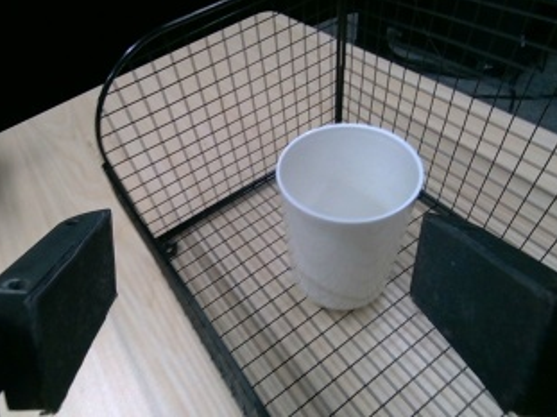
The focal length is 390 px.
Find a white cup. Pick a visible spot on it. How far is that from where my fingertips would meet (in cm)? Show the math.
Where the fingertips would meet: at (255, 224), depth ≈ 11.2 cm
White cup: at (350, 167), depth ≈ 24.4 cm
Forward = object depth - fingertip depth = 24.4 - 11.2 = 13.2 cm
Right of the fingertips ≈ 7.0 cm
Down from the fingertips ≈ -2.8 cm
Total distance = √(forward² + right² + down²) = √(13.2² + 7.0² + (-2.8)²) = 15.2 cm
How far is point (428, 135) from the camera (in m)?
0.364
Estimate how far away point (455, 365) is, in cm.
23.1
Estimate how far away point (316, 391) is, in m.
0.236
